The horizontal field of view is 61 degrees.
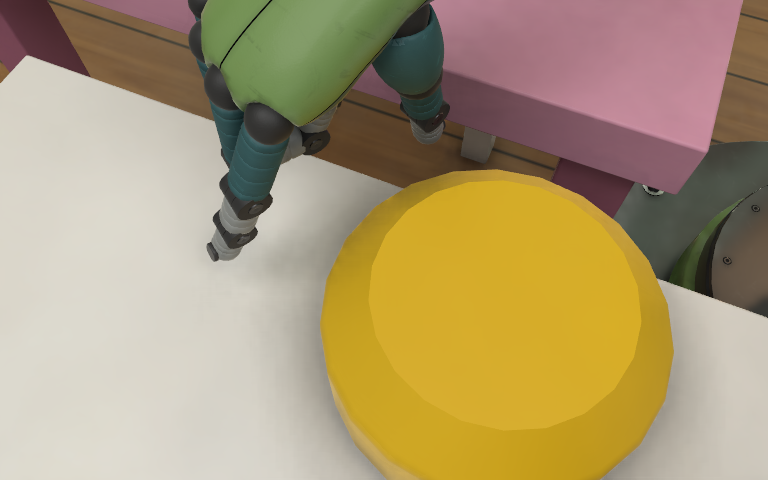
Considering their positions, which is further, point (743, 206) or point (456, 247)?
point (743, 206)

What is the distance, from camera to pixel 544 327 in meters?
0.234

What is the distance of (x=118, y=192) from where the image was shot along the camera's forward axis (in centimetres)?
34.5

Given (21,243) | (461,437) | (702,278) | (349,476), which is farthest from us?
(702,278)

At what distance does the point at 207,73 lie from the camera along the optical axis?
8.80 inches

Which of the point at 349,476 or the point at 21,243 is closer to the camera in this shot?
the point at 349,476

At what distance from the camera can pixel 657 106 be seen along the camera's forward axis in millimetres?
321

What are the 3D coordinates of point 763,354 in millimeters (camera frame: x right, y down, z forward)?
(176, 53, 302)

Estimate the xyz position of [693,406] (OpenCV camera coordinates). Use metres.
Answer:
(0.138, 0.074, 0.290)

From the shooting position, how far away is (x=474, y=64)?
33.4 centimetres

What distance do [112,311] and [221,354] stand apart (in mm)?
59

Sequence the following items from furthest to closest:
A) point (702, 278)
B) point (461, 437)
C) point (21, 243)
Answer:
point (702, 278) → point (21, 243) → point (461, 437)

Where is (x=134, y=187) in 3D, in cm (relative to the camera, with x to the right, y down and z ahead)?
(-13.3, -2.8, 34.6)

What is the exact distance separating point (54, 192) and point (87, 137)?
37mm

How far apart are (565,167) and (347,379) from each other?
21.2 cm

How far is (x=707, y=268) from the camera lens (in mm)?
642

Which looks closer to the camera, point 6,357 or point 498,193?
point 498,193

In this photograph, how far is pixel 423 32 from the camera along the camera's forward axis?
0.223 meters

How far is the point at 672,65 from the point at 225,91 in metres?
0.234

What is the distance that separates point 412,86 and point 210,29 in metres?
0.074

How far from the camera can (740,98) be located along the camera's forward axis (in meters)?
0.915

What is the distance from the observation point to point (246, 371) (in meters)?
0.298

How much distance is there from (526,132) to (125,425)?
24.3 centimetres
